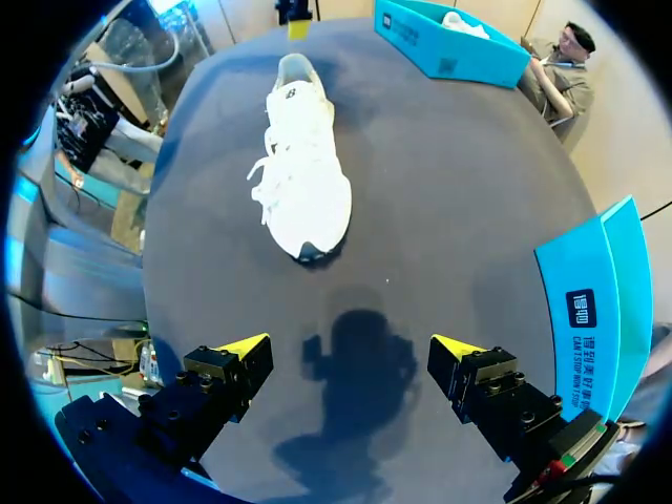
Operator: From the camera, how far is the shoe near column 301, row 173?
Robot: 8.7 inches
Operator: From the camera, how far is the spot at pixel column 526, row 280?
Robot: 9.8 inches
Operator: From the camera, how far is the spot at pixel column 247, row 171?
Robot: 11.6 inches
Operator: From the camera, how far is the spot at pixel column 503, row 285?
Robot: 9.8 inches
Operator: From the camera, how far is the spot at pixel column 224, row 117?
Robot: 13.1 inches
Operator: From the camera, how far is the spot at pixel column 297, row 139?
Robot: 9.0 inches
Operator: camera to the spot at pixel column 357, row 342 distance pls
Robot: 9.5 inches
